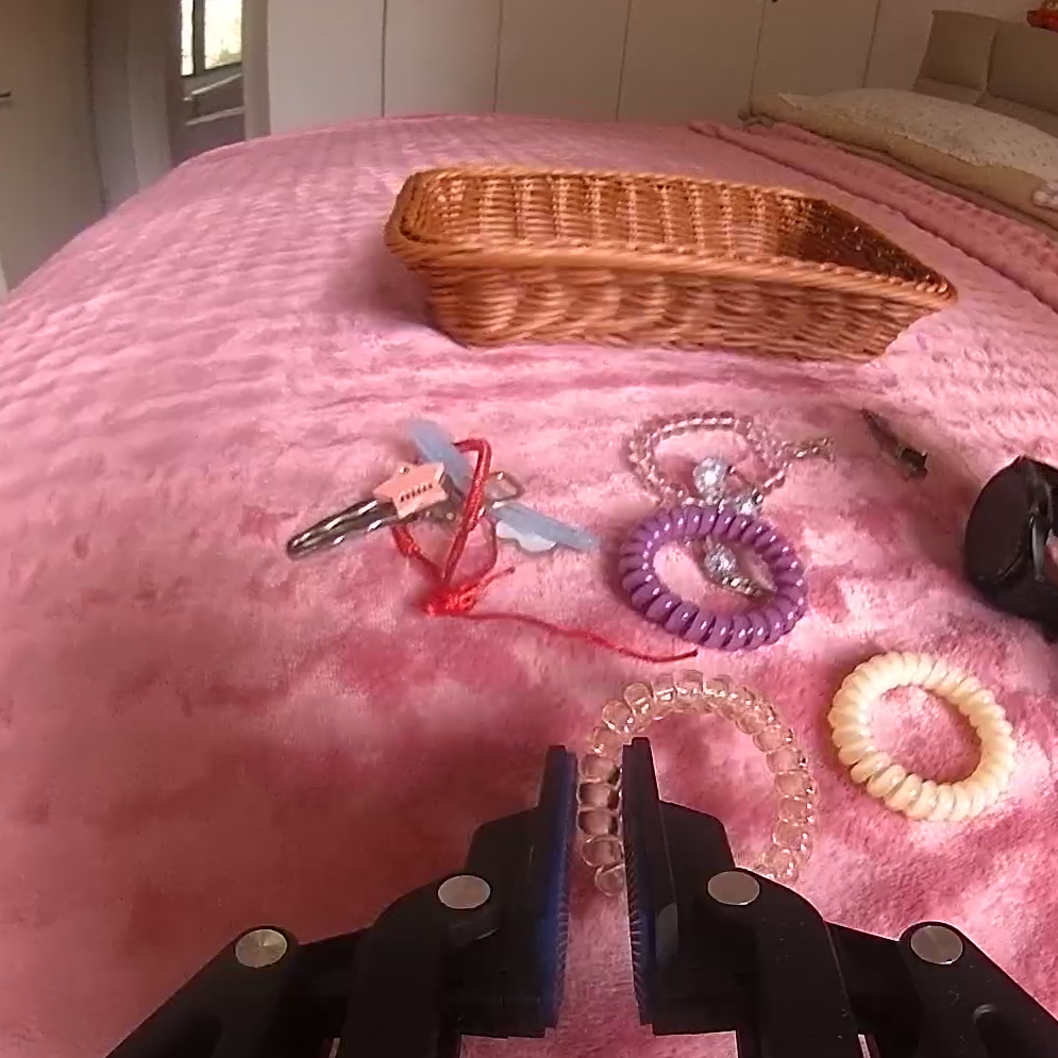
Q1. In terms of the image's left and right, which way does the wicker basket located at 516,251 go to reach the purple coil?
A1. right

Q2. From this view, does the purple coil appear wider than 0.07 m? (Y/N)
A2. N

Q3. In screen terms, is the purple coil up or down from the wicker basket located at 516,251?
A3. down

